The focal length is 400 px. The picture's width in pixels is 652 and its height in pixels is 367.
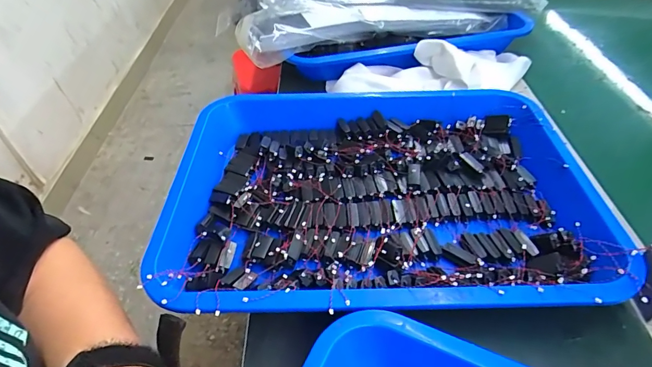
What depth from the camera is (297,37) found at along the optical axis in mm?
508

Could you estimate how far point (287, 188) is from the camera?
15.17 inches

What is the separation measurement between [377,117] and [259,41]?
0.191 metres

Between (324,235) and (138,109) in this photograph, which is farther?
(138,109)

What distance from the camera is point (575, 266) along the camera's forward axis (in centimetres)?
30.3

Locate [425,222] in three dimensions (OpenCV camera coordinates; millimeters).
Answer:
(90, 35, 356)

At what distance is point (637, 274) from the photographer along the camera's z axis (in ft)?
0.902

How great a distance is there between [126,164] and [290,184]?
133.2cm

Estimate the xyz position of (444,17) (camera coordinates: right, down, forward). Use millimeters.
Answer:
(173, -241, 579)

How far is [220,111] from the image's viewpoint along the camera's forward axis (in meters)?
0.452

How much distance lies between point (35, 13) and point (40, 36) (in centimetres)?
6.8

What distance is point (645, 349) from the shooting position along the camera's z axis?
284mm

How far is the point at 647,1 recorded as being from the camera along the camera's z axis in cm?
74.7

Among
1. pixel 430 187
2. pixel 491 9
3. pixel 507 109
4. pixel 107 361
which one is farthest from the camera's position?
pixel 491 9

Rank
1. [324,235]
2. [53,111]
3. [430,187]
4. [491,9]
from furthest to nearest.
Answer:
[53,111], [491,9], [430,187], [324,235]

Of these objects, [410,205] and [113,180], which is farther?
[113,180]

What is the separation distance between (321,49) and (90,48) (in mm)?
1388

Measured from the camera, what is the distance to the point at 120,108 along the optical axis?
5.680 ft

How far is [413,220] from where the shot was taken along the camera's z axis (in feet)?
1.172

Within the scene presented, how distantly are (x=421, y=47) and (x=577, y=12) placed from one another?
49.4 centimetres

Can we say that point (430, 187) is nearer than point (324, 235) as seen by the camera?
No

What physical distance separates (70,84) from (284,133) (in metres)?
1.307

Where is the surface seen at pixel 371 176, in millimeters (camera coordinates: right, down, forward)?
(46, -6, 397)
